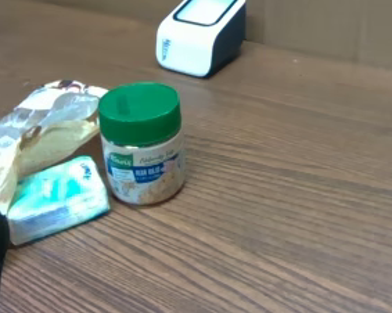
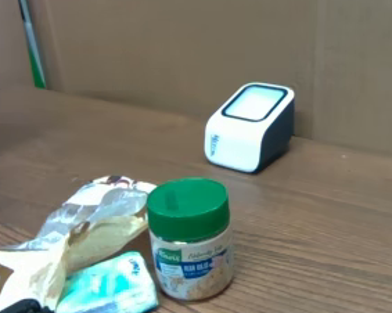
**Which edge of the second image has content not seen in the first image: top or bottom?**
top

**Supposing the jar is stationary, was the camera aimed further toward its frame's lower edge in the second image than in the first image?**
no

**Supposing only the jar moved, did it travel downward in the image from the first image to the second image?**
yes

